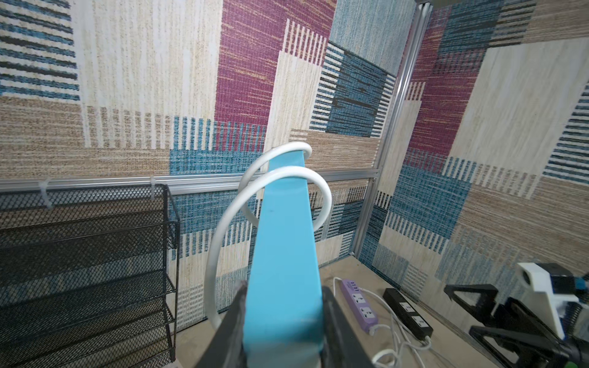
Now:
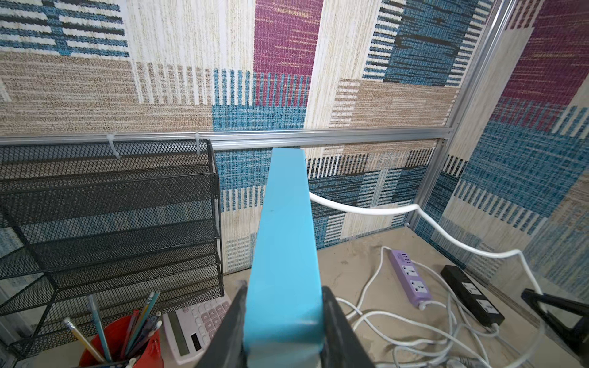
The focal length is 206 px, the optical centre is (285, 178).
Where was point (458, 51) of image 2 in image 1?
[377, 111]
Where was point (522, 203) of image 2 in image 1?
[432, 229]
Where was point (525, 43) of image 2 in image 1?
[417, 111]
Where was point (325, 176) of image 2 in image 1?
hidden
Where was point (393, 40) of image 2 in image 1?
[331, 101]
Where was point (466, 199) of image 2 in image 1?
[394, 227]
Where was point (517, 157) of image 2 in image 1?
[424, 193]
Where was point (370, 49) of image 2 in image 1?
[314, 107]
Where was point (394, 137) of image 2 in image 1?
[337, 177]
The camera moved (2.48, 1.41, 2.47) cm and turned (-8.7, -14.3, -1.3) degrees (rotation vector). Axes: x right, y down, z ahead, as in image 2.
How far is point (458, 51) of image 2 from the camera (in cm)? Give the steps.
In image 1: (377, 111)
Lens distortion: small, but non-square pixels can throw off triangulation
Estimated depth ≈ 58.6 cm
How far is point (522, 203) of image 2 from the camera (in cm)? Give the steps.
In image 1: (432, 229)
Lens distortion: small
Corrected for the turn = (432, 229) rotated by (8.7, 14.3, 1.3) degrees = (520, 210)
Shift in y = 210 - 203 = 7 px, too small to triangulate
Estimated depth ≈ 57.7 cm
